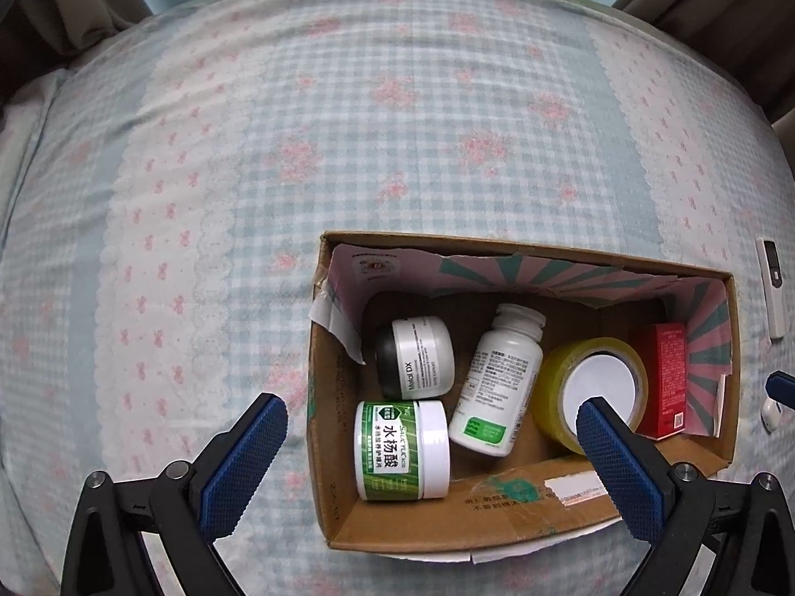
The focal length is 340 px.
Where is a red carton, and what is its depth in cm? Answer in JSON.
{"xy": [666, 378], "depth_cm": 24.2}
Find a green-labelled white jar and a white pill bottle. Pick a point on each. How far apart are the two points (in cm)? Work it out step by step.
Green-labelled white jar: pixel (402, 450), depth ~ 18.4 cm
White pill bottle: pixel (497, 383), depth ~ 22.0 cm
Offset across the image ~ 6.8 cm
Depth offset = 22.0 - 18.4 = 3.6 cm
Total distance = sqrt(offset across the image**2 + depth offset**2) = sqrt(6.8**2 + 3.6**2) = 7.7 cm
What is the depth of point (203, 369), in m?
0.234
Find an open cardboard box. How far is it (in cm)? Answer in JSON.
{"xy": [489, 534], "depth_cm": 16.2}
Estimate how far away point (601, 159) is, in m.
0.313
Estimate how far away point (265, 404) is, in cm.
10.1
